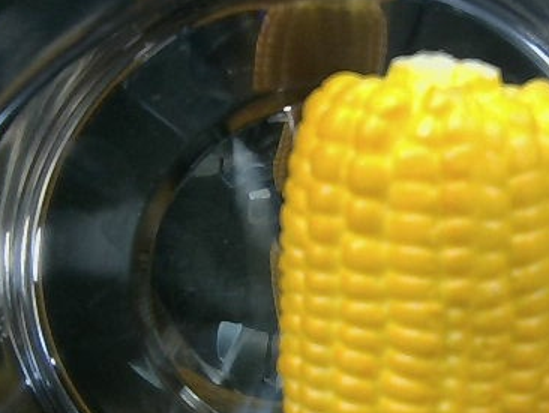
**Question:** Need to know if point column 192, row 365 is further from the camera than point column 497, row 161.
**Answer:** yep

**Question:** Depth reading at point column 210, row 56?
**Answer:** 7.4 inches

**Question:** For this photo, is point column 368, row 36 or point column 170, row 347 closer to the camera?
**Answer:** point column 368, row 36

